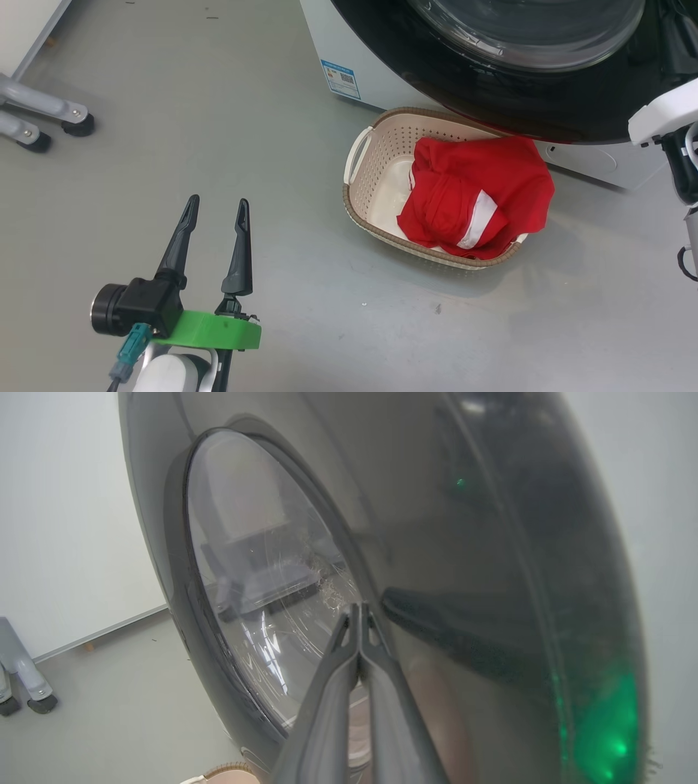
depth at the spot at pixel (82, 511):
68 cm
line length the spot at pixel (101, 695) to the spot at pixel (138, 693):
10 cm
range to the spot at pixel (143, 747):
56 cm
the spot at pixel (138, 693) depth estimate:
70 cm
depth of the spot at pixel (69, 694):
69 cm
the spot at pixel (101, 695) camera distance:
69 cm
